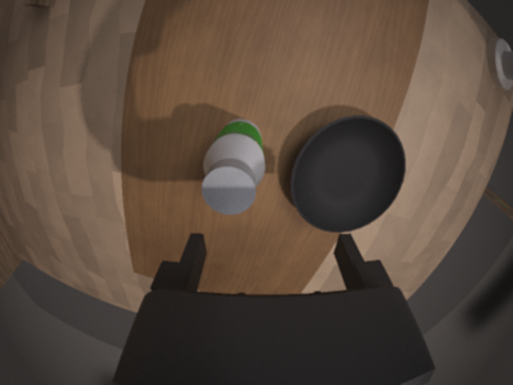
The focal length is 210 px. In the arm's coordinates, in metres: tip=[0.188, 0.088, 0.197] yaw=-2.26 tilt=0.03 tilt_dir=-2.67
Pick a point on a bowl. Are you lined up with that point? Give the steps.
Bowl: pixel (348, 173)
Going straight down, the gripper lands at: (265, 181)
Offset right in the picture ≈ 0.096 m
Offset up in the picture ≈ 0.012 m
Picture right, in the arm's axes = (cos(yaw), sin(yaw)) = (cos(-2.26), sin(-2.26)) = (-0.636, -0.772)
Picture up, in the arm's axes = (-sin(yaw), cos(yaw)) = (0.772, -0.636)
Move = offset right · picture right + offset up · picture up = 0.096 · (-0.636, -0.772) + 0.012 · (0.772, -0.636) = (-0.052, -0.082) m
Target = tip + move = (0.188, 0.088) + (-0.052, -0.082) = (0.136, 0.006) m
Distance to move = √((-0.052)² + (-0.082)²) = 0.097 m
Lined up (within 0.02 m)? 0.097 ≥ 0.02, so no
